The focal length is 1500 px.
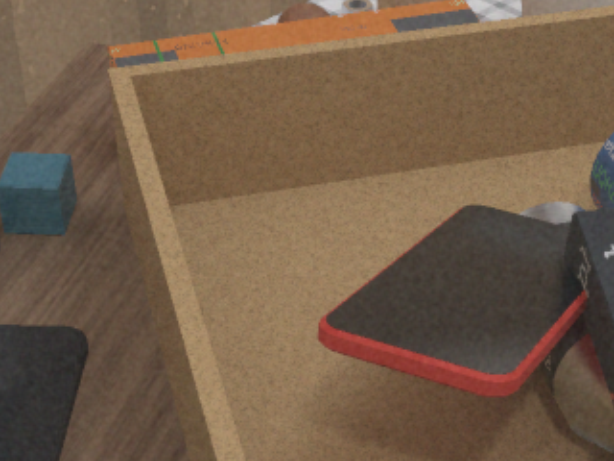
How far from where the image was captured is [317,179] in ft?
2.382

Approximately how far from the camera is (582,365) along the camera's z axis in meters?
0.553

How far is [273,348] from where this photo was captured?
63.0 centimetres

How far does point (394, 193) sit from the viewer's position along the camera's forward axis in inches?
28.37

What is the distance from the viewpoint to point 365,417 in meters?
0.595

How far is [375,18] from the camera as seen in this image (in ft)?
2.538

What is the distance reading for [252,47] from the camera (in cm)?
75.1
